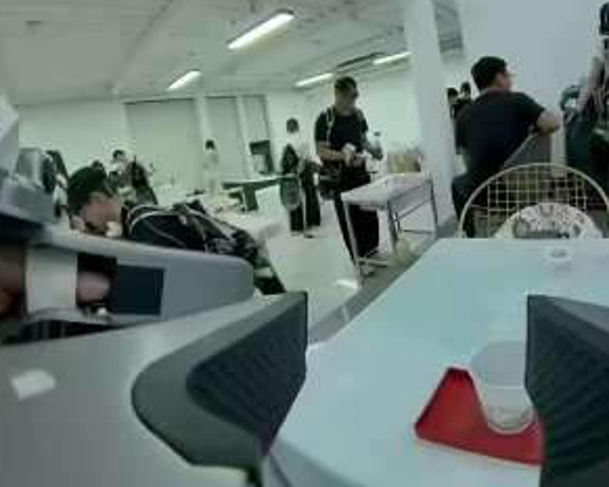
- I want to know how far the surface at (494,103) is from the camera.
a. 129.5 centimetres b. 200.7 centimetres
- a
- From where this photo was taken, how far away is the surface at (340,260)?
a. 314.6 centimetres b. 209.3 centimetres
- a
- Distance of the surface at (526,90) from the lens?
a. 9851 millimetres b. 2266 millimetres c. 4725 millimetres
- b
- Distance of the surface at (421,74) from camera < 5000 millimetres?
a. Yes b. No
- a
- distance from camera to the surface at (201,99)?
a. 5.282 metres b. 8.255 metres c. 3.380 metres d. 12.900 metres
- a
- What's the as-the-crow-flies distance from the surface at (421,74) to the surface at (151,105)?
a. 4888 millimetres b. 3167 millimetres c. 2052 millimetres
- a
